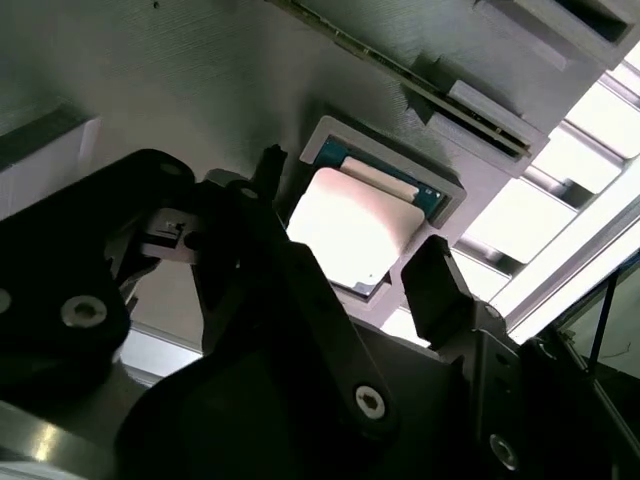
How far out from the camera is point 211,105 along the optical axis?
13.4 cm

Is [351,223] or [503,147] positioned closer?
[503,147]

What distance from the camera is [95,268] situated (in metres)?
0.071

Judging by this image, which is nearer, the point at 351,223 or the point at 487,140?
the point at 487,140

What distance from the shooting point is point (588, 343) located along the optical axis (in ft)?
3.788

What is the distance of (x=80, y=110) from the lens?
135 millimetres

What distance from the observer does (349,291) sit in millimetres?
163

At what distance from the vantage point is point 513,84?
12.8 cm

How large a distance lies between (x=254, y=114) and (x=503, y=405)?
111mm

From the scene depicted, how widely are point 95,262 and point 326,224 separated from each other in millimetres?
83

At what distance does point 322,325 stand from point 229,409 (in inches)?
0.92

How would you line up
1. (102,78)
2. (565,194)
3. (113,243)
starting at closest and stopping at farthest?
(113,243), (102,78), (565,194)

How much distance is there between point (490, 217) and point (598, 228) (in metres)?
0.047

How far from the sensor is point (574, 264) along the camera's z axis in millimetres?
174

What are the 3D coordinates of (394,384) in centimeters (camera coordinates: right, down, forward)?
(1.5, 3.0, 7.9)

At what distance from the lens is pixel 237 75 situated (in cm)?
12.8

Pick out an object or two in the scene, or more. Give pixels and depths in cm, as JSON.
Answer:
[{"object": "cpu", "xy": [349, 235], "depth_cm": 14.4}]

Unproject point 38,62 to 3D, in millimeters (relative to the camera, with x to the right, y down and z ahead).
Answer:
(-90, -56, 126)
